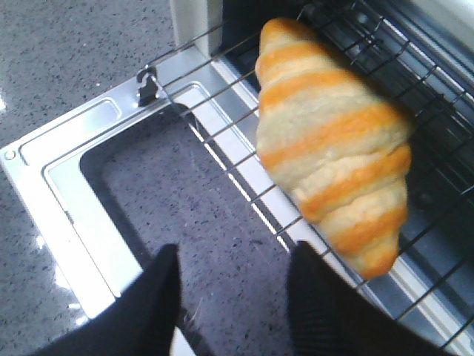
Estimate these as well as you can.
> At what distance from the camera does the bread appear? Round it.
approximately 7 in
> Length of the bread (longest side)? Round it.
approximately 4 in
